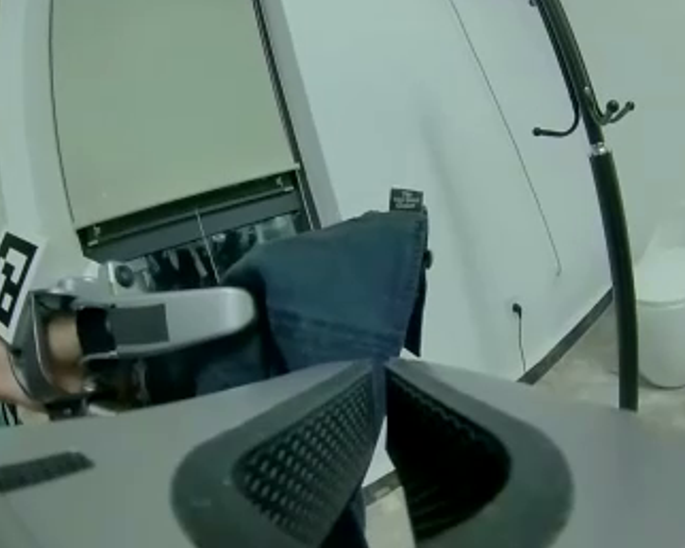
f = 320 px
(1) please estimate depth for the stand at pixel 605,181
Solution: 516 mm
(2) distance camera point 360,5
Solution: 862 mm
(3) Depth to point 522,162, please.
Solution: 1195 mm
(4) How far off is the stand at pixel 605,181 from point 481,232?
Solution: 626 mm
